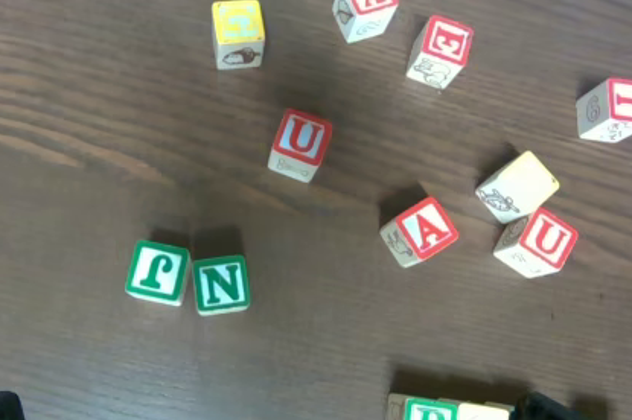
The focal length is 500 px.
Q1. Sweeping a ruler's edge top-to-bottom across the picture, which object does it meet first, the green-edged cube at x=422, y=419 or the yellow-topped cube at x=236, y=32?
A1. the yellow-topped cube

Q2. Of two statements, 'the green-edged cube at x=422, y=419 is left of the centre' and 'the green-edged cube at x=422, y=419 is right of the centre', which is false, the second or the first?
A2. the first

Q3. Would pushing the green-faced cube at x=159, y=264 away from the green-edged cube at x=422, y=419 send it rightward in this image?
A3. no

